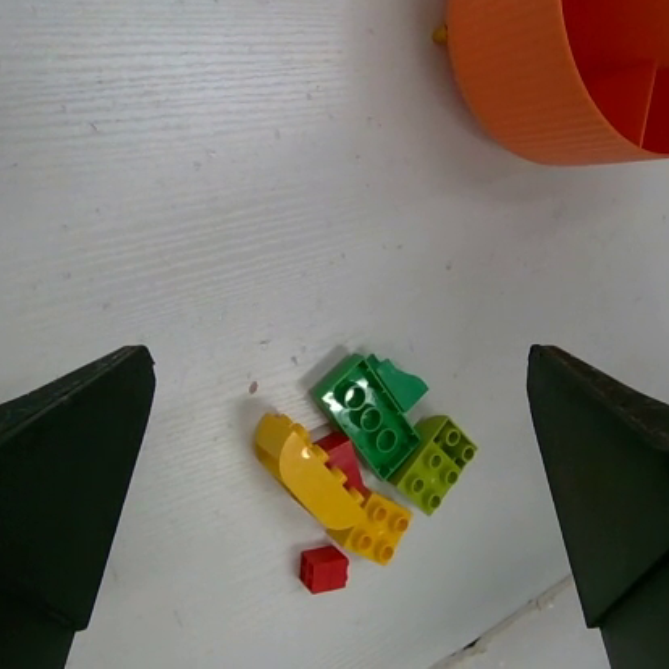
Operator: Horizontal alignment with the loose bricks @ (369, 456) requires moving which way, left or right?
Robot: Right.
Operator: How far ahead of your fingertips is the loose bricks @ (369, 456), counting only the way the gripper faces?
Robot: Roughly 5.9 cm ahead of the tips.
